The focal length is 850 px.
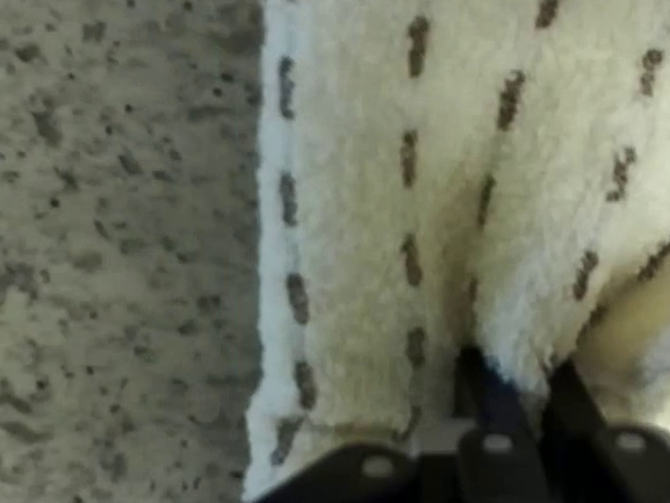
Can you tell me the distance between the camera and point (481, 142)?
0.144 meters

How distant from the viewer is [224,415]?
0.592ft

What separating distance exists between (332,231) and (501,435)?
0.151 feet

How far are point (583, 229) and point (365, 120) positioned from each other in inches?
1.60

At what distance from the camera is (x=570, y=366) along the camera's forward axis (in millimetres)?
153

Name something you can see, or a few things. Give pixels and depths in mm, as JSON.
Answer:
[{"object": "towel", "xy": [374, 158], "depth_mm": 145}]

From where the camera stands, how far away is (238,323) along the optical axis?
0.587 feet

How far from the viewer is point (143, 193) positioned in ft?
0.584

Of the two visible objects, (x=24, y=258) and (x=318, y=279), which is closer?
(x=318, y=279)

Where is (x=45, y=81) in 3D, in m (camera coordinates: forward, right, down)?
(0.178, -0.059, -0.034)

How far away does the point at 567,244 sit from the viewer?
142 millimetres

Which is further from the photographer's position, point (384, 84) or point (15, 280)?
point (15, 280)

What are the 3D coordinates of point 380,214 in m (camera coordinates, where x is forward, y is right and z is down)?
(0.147, 0.008, -0.006)

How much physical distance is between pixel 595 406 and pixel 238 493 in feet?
0.265

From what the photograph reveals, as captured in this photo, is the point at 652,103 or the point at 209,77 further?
the point at 209,77

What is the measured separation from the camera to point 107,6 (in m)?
0.176

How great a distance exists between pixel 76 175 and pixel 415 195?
0.075 m

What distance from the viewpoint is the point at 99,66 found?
17.7 cm
